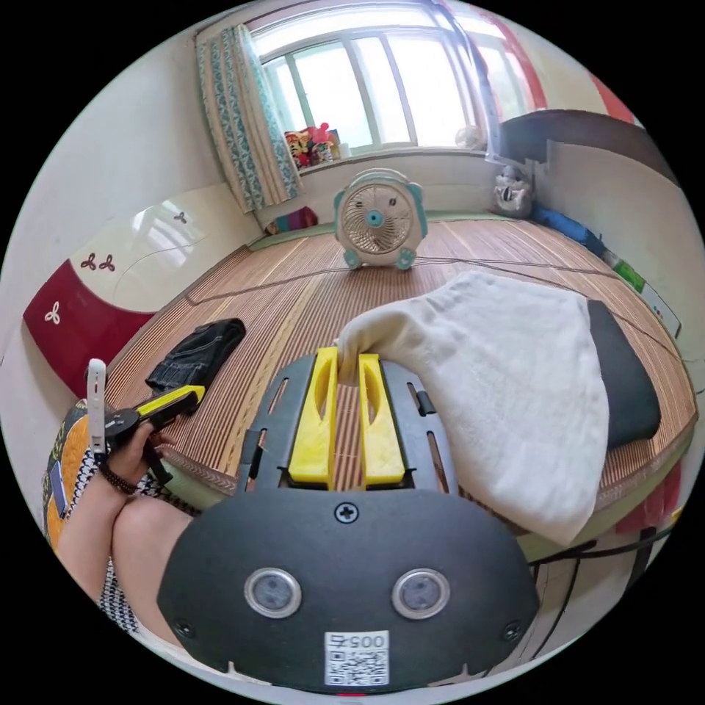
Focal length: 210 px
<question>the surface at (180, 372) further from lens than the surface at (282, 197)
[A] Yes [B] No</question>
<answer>[B] No</answer>
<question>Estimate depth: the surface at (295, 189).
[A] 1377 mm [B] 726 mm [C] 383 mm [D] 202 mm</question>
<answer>[A] 1377 mm</answer>
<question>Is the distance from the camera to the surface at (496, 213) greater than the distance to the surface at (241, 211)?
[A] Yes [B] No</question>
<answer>[B] No</answer>
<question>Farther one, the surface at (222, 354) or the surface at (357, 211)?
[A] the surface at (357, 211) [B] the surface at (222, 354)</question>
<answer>[A] the surface at (357, 211)</answer>
